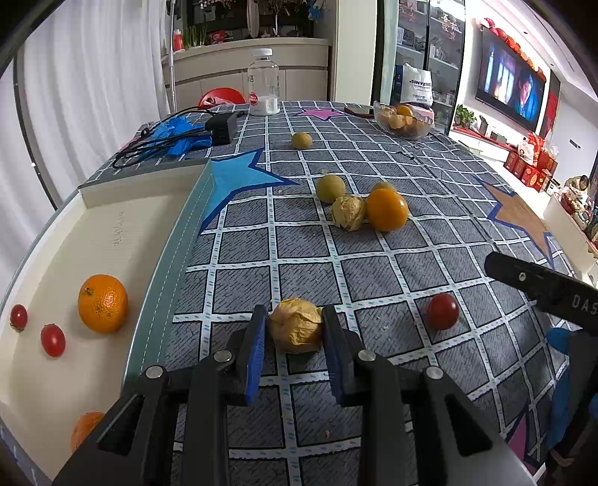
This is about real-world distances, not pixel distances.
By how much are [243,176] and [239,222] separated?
7.6cm

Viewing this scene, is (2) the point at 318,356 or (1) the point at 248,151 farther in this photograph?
(1) the point at 248,151

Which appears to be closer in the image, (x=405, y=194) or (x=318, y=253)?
(x=318, y=253)

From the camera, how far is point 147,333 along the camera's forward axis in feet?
0.306

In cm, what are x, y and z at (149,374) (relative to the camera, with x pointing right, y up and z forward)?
(-5.0, -4.2, 6.1)

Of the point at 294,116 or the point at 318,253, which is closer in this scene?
the point at 318,253

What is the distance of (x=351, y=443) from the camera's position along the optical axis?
8.0cm

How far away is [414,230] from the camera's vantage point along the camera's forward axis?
0.180m

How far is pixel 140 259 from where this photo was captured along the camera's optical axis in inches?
6.10

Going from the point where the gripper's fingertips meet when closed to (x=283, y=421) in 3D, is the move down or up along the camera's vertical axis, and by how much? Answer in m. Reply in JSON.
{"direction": "down", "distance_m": 0.045}

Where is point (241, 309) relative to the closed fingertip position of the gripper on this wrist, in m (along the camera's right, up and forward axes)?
(-0.031, 0.002, 0.002)

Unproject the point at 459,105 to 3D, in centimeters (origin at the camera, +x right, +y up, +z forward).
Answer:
(174.4, 157.6, 153.7)

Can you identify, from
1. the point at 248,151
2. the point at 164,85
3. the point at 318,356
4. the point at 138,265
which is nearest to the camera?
the point at 318,356

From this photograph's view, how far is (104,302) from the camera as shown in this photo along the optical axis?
0.323ft

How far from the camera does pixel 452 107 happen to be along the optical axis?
4.911 ft

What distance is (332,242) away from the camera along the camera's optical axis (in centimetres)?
17.0

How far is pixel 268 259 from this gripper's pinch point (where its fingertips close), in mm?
45

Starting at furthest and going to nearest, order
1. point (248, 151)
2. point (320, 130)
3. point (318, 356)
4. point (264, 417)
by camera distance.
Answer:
point (320, 130)
point (248, 151)
point (318, 356)
point (264, 417)

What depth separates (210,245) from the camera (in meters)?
0.168

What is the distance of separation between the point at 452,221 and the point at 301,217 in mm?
155

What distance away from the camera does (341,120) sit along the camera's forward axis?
412 mm

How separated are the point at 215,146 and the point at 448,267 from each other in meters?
0.340

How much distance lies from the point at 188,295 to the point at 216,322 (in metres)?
0.029

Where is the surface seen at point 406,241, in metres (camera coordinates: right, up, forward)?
(0.092, 0.011, 0.172)

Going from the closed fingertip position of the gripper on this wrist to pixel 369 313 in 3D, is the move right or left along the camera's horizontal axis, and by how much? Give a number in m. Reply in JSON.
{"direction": "right", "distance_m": 0.046}

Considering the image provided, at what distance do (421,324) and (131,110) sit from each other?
4.883 feet

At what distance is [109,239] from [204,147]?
0.691 feet
